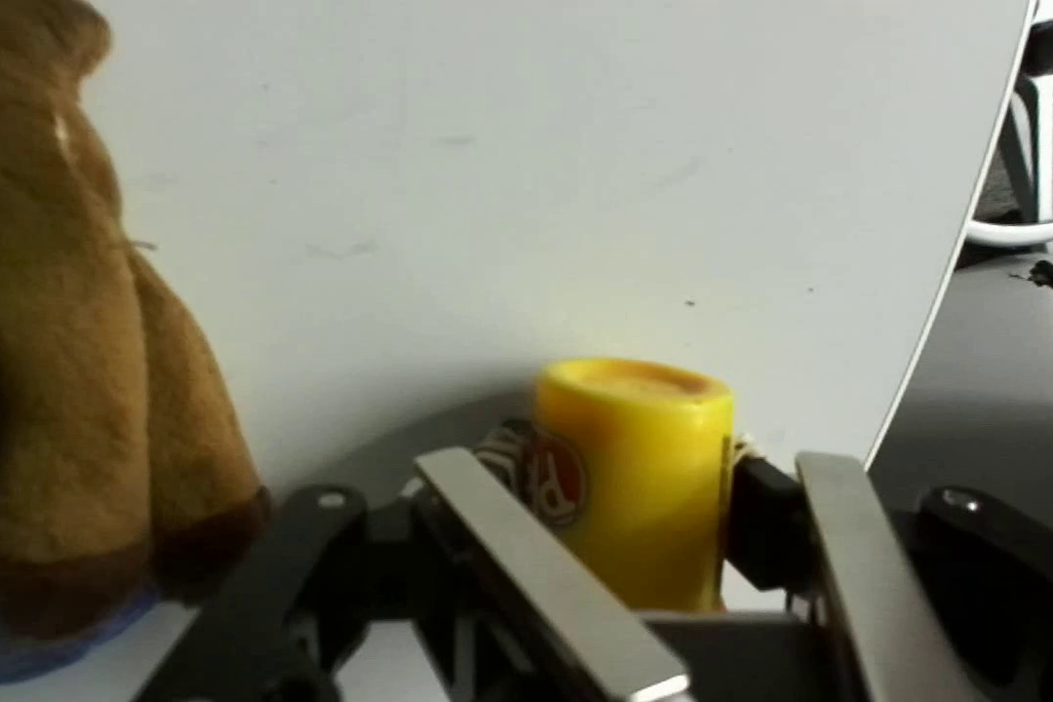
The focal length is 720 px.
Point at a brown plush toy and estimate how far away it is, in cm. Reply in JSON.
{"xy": [40, 293], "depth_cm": 11.4}
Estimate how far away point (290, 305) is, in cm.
16.0
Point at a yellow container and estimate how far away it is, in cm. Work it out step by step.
Position in the image: (640, 487)
Edge pixels: (522, 474), (728, 493)
Span in pixels = sqrt((728 - 522)**2 + (493 - 474)**2) = 207 px
Actual span ~ 3.9 cm
Depth = focal length * actual span / span in pixels = 720 * 3.9 / 207 = 13.6 cm
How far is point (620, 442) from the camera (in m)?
0.128
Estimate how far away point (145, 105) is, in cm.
14.6
